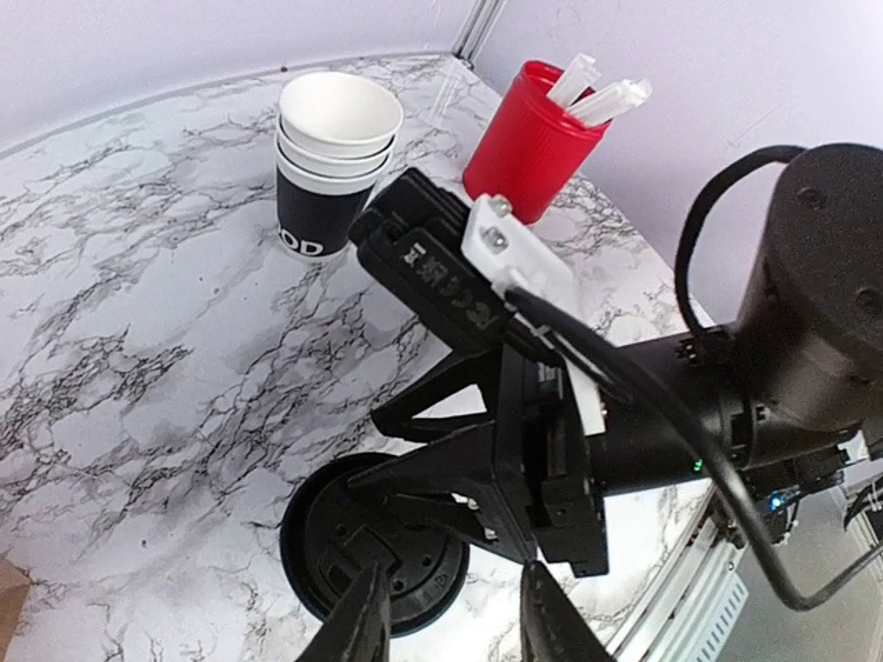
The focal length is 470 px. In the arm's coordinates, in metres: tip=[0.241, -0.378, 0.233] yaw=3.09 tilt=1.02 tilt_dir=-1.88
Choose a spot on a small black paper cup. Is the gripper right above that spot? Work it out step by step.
Small black paper cup: pixel (318, 207)
Where the gripper would land: (327, 583)
Offset right in the picture ≈ -0.046 m
Offset up in the picture ≈ 0.244 m
Picture right, in the arm's axes = (cos(yaw), sin(yaw)) = (cos(3.09), sin(3.09)) = (-0.999, 0.052)
Picture up, in the arm's axes = (-sin(yaw), cos(yaw)) = (-0.052, -0.999)
Move = offset right × picture right + offset up × picture up = -0.046 × (-0.999, 0.052) + 0.244 × (-0.052, -0.999) = (0.033, -0.246) m
Goal = tip + move = (0.241, -0.378) + (0.033, -0.246) = (0.274, -0.624) m
Distance to move = √(0.033² + (-0.246)²) = 0.248 m
Lined up (within 0.02 m)? 0.248 ≥ 0.02, so no
